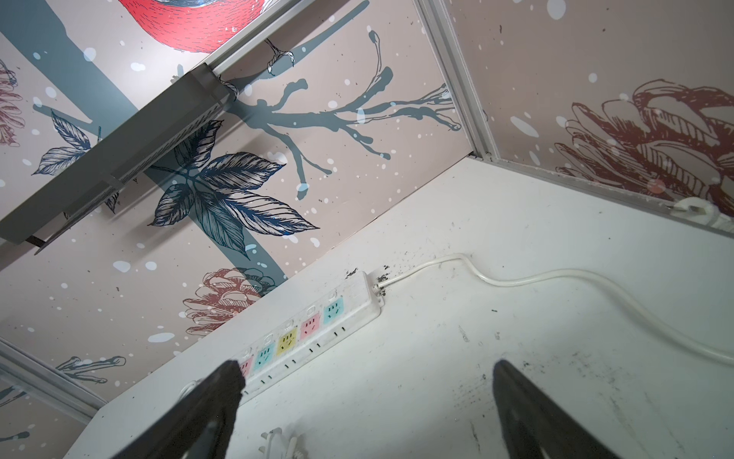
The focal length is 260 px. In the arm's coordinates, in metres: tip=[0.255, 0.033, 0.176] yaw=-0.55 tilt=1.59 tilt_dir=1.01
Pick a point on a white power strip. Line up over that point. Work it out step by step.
White power strip: pixel (317, 330)
Where the gripper would land: below the image
Offset right in the image ≈ -0.159 m
Offset up in the image ≈ 0.205 m
Image right, in the arm's axes = (cos(yaw), sin(yaw)) = (cos(-0.55), sin(-0.55)) = (0.853, -0.523)
Image up, in the arm's axes = (-sin(yaw), cos(yaw)) = (0.523, 0.853)
Move = offset right · image right + offset up · image up = -0.159 · (0.853, -0.523) + 0.205 · (0.523, 0.853) = (-0.028, 0.258) m
Goal = tip + move = (0.255, 0.033) + (-0.028, 0.258) = (0.227, 0.291) m
Length of the move = √((-0.028)² + 0.258²) = 0.260 m
Lined up already (within 0.02 m)? 0.260 ≥ 0.02, so no
